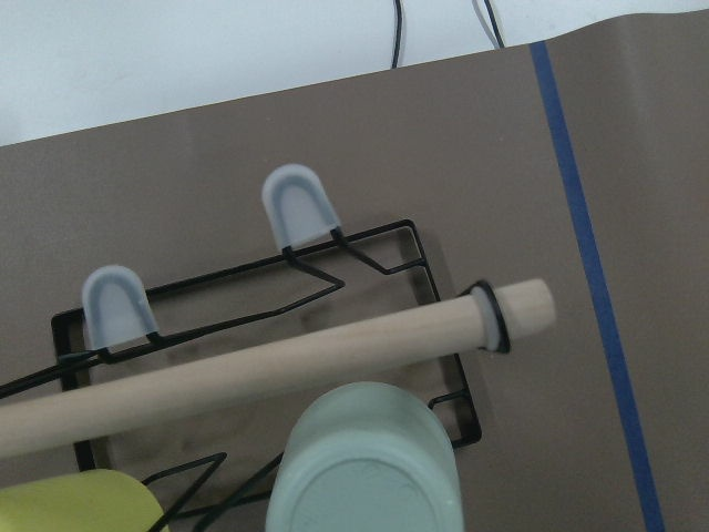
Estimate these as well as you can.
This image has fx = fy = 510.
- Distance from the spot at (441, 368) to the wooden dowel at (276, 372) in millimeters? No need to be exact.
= 186
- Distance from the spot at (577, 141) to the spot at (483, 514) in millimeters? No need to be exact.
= 229
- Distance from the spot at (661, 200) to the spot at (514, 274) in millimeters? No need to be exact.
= 99
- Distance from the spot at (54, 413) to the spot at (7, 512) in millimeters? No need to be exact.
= 57
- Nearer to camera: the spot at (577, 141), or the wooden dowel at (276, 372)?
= wooden dowel at (276, 372)
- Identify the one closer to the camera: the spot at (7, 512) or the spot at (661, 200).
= spot at (7, 512)
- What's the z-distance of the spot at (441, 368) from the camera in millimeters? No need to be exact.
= 303
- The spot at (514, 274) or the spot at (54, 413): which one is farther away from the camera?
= spot at (514, 274)
